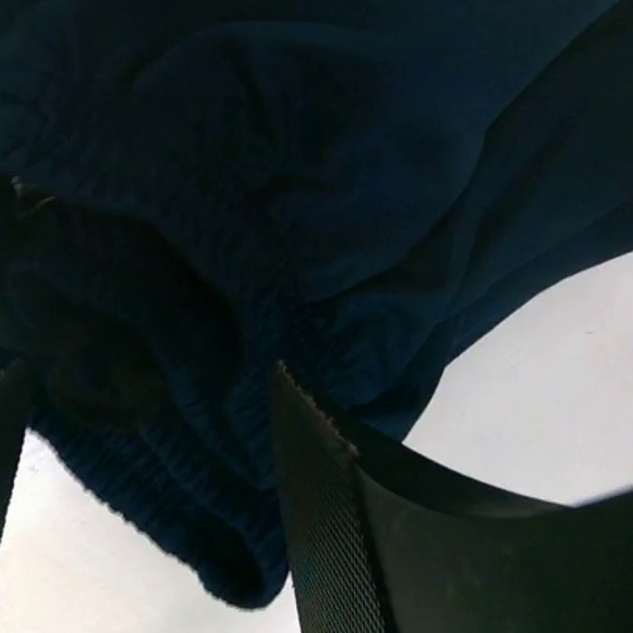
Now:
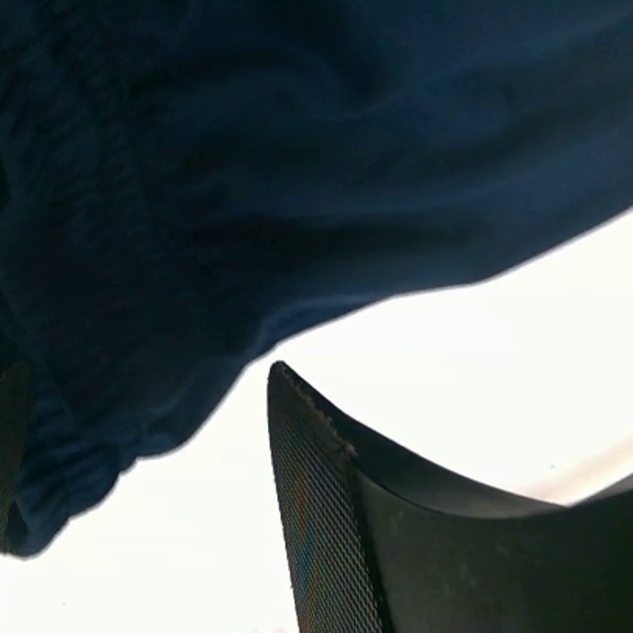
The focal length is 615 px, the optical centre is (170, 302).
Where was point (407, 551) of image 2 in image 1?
on the gripper
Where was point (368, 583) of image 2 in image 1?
on the gripper
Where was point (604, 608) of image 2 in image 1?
on the gripper
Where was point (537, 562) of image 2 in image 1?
on the gripper
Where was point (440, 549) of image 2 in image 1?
on the gripper
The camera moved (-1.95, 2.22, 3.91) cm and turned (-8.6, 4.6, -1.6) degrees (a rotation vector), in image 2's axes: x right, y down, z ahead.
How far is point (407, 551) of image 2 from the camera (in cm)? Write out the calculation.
Same point in image 1: it moves with the camera, so can't triangulate
Depth ~ 6.2 cm
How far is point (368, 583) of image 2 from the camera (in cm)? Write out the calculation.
Same point in image 1: it moves with the camera, so can't triangulate
Depth ~ 7.4 cm
